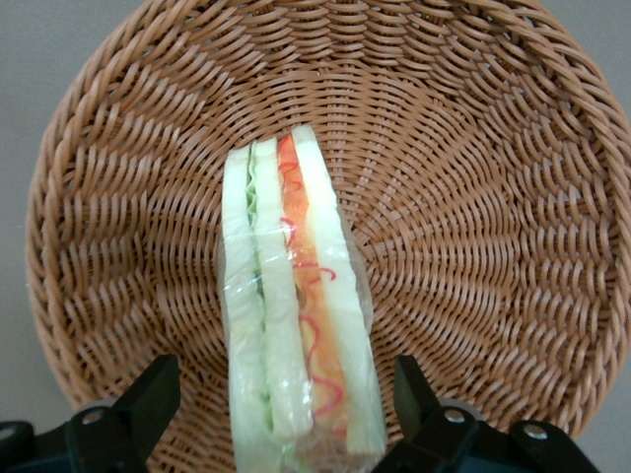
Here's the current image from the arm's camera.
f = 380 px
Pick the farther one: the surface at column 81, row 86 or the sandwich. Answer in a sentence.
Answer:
It's the surface at column 81, row 86.
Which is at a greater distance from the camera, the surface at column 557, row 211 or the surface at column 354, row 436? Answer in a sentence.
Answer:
That would be the surface at column 557, row 211.
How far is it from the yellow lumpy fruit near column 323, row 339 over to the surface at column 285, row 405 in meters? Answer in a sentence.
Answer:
There isn't a yellow lumpy fruit in this view.
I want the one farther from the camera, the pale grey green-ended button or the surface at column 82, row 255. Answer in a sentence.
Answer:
I can't see the pale grey green-ended button here.
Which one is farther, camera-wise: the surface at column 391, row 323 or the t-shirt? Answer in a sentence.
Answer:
I can't tell, because I don't see any t-shirt.
